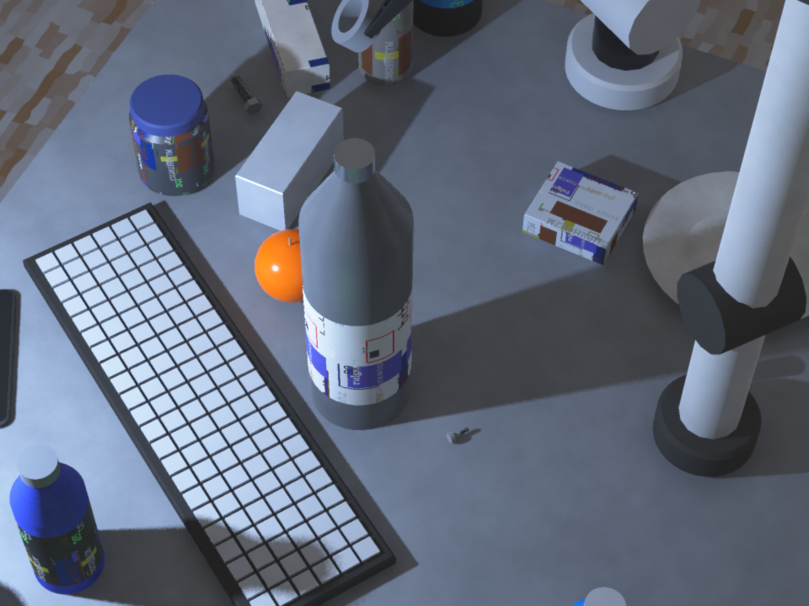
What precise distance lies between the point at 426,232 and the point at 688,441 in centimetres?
32.9

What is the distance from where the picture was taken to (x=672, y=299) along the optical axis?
1580 mm

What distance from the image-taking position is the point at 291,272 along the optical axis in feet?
5.08

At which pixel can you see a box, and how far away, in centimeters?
(289, 161), 161.6 centimeters

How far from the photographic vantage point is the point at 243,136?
5.603 feet

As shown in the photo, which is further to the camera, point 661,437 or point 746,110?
point 746,110

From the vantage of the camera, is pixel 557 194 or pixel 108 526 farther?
pixel 557 194

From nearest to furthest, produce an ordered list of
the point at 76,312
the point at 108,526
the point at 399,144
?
1. the point at 108,526
2. the point at 76,312
3. the point at 399,144

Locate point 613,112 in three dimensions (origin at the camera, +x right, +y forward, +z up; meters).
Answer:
(0.204, 1.729, 0.186)

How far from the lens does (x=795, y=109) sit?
1.14 metres

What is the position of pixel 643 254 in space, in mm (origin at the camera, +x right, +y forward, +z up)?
(220, 1627, 45)

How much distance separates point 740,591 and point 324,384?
0.38 metres

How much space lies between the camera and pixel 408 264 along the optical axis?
1.37 m

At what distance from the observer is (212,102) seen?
5.688 feet

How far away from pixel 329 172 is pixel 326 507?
1.222ft

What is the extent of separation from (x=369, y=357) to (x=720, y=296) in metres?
0.29

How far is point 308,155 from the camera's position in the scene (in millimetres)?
1620

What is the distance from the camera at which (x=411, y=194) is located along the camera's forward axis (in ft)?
5.47
